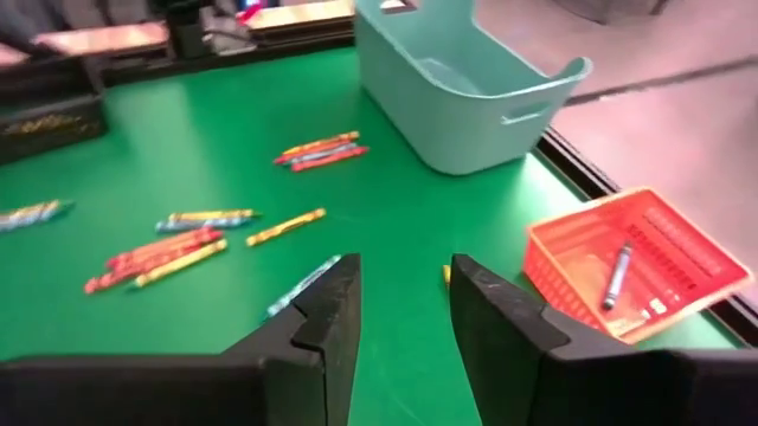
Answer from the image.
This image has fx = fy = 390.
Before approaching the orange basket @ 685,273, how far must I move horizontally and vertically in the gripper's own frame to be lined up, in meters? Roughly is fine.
The gripper should go 0.27 meters right and 0.12 meters down.
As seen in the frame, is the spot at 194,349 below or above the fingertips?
The spot at 194,349 appears below the fingertips in the frame.
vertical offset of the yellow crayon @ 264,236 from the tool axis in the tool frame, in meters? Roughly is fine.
For the arm to point straight at the yellow crayon @ 264,236, its up/down shift in the end effector's frame is 0.10 meters down.
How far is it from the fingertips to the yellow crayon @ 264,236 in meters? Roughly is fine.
I estimate 0.29 meters.
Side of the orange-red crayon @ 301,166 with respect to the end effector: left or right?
That's left.
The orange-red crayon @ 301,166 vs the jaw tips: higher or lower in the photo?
The orange-red crayon @ 301,166 is higher in the photo.
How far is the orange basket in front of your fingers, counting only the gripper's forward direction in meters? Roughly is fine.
Approx. 0.21 meters.
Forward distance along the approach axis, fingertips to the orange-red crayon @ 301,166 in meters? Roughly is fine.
About 0.33 meters, forward only.
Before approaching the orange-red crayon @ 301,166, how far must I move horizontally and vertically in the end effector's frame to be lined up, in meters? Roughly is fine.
Move 0.09 meters left and 0.05 meters down.
